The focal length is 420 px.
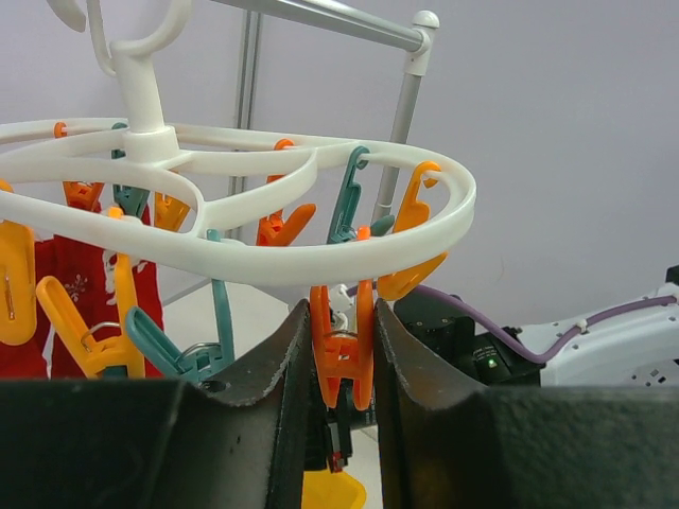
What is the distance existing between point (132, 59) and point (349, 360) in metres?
0.140

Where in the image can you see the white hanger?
(265, 255)

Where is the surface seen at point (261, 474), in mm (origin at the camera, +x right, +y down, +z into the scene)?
(-13, 33, 63)

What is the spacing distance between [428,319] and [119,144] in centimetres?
25.5

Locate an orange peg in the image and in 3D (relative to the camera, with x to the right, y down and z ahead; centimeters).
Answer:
[341,354], at (-0.2, 3.4, 14.3)

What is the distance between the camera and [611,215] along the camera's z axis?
0.665 m

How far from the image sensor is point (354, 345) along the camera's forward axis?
0.143 meters

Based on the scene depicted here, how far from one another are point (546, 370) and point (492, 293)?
0.448 metres

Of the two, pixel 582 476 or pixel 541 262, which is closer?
pixel 582 476

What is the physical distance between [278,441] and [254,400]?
13 millimetres

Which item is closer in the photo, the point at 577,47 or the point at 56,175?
the point at 56,175

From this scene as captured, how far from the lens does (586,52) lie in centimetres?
60.9

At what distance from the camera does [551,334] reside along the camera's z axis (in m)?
0.397

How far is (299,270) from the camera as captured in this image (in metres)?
0.113

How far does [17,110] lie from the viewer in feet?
1.787

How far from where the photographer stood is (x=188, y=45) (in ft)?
2.462

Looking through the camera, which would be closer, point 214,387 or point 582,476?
point 582,476

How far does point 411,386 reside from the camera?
0.074 m

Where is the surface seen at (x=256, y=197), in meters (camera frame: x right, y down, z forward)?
(-0.033, -0.022, 0.154)
